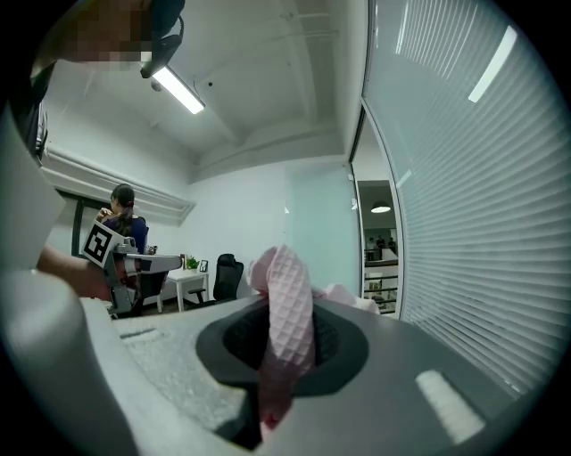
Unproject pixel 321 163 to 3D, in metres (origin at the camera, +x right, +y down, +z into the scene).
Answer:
(0.505, -0.924, 1.786)

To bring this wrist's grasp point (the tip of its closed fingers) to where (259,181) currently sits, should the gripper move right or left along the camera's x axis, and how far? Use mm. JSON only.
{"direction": "left", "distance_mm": 420}

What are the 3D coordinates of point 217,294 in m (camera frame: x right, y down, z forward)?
(-0.974, 0.942, 1.668)

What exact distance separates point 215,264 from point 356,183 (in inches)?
97.80

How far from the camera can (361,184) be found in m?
1.889

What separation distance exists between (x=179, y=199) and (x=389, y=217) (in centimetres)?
378.5

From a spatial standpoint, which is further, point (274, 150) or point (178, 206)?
point (178, 206)

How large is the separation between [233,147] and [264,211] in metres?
1.708

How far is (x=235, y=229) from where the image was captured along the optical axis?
2041 millimetres

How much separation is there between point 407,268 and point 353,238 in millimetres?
1017

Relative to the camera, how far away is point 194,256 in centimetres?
226.6

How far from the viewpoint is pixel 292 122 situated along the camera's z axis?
2.157 meters

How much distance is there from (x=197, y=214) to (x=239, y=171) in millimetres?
1185

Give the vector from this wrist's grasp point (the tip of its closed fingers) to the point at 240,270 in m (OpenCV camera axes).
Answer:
(-0.594, 0.506, 1.566)

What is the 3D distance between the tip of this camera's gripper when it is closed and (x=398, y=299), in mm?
853

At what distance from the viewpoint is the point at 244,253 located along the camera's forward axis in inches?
76.81

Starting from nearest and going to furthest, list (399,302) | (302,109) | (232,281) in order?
(399,302) → (232,281) → (302,109)

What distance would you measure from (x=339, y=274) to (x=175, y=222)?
128.05 inches

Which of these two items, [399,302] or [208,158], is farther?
[208,158]

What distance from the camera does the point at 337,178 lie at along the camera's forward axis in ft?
5.533

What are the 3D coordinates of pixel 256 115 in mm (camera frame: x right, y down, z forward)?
(-547, -2074, 2020)

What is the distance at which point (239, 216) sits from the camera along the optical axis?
205.1 centimetres

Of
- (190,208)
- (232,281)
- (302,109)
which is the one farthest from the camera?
(190,208)

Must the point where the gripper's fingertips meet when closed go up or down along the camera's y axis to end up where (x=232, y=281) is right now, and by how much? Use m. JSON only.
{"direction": "down", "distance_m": 0.676}

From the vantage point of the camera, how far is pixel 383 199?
209.5cm

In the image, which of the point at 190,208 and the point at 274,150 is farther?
the point at 190,208

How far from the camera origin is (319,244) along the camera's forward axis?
164.7 cm
